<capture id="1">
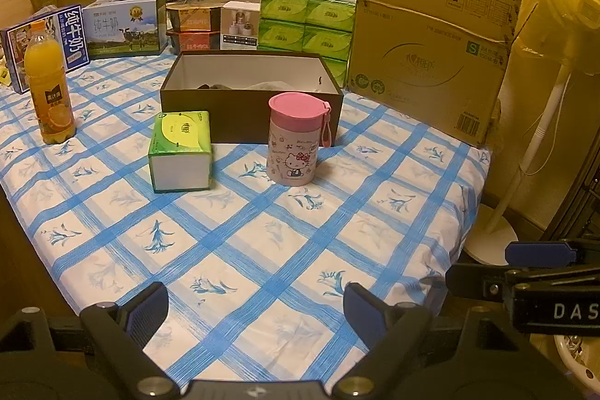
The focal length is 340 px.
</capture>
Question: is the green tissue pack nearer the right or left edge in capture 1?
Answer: left

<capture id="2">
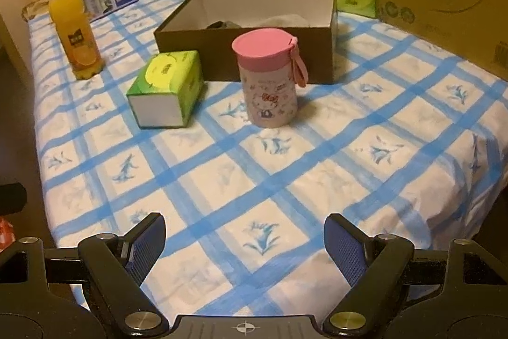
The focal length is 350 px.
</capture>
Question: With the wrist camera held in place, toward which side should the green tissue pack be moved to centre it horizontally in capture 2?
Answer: right

